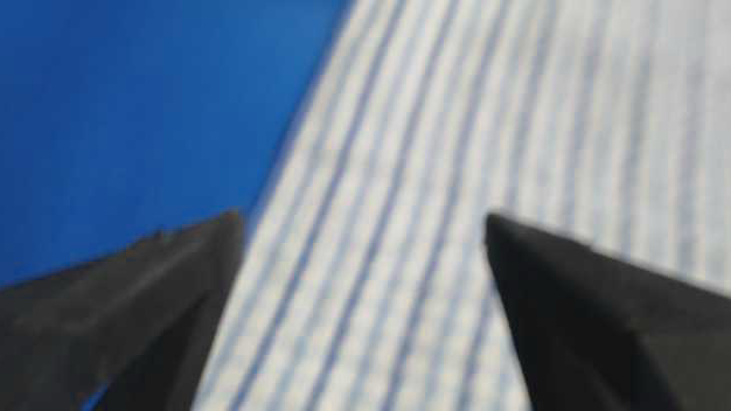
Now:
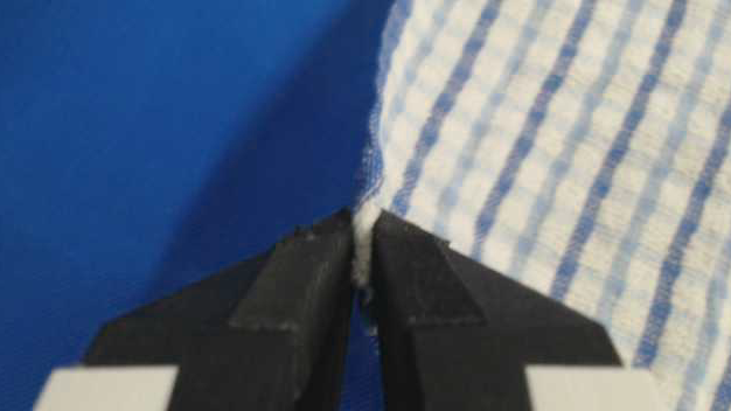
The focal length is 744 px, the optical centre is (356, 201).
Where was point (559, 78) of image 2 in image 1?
[376, 248]
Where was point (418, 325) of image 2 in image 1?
on the gripper
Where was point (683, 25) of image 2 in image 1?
[458, 202]
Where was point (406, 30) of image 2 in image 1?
[267, 228]
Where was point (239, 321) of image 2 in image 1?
on the gripper
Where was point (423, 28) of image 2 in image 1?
[279, 225]
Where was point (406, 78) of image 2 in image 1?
[269, 260]
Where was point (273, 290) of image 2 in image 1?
on the gripper
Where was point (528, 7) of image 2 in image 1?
[351, 202]
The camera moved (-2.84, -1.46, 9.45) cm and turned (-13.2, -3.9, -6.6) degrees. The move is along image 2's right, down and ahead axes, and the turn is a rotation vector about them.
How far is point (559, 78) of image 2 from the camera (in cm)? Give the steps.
In image 1: (376, 248)
Lens distortion: small
Corrected for the turn = (376, 248) rotated by (13.2, 3.9, 6.6) degrees = (432, 81)
Disparity in x = 432 - 559 = -127 px
Pixels from centre = 432 - 356 = 76 px
Depth = (focal length * move right - pixels from centre * move ahead) / disparity = (744 * (-2.84) - 76 * 9.45) / (-127) = (-2112.96 - 718.2) / (-127) = -2831.16 / (-127) = 22.3 cm
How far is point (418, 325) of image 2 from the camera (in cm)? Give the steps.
In image 1: it moves with the camera, so can't triangulate
Estimated depth ≈ 9.4 cm
